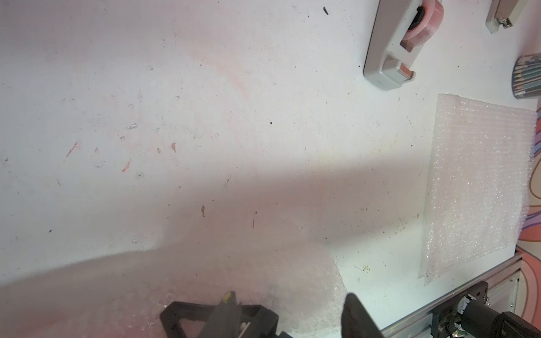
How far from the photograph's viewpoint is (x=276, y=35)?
0.254 metres

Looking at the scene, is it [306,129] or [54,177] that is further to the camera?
[306,129]

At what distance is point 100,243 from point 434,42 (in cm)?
47.4

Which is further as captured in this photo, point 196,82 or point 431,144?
point 431,144

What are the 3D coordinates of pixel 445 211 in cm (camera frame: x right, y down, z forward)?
(31.7, 7.2, 43.9)

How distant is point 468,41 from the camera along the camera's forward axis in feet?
1.303

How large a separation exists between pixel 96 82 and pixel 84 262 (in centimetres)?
13.4

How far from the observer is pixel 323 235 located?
1.055 feet

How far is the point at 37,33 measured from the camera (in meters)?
0.182

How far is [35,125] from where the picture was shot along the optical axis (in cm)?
18.9

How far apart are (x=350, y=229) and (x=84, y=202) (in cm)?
29.3

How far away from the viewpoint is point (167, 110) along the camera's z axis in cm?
22.3

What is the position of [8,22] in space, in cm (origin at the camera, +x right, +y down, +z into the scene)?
(-17.1, -9.1, 17.6)

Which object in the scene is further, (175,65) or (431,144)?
(431,144)

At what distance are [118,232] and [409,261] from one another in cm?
41.9

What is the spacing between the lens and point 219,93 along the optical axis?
0.784ft

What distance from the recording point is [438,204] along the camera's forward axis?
0.427 meters
